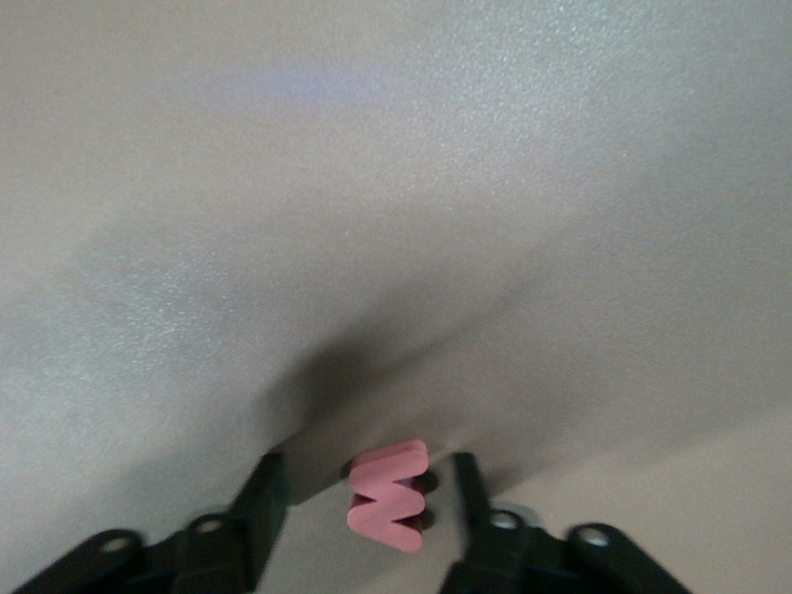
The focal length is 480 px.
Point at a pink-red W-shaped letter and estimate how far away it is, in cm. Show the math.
Position in the image: (390, 498)
Opposite edges: (382, 543), (390, 445)
Size in the image = √((390 - 382)² + (543 - 445)²) = 98 px
True size ≈ 3.2 cm
Distance from the camera = focal length × true size / size in the image = 480 × 3.2 / 98 = 15.7 cm
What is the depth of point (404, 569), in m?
0.162
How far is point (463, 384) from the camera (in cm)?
14.6
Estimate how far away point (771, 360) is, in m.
0.143
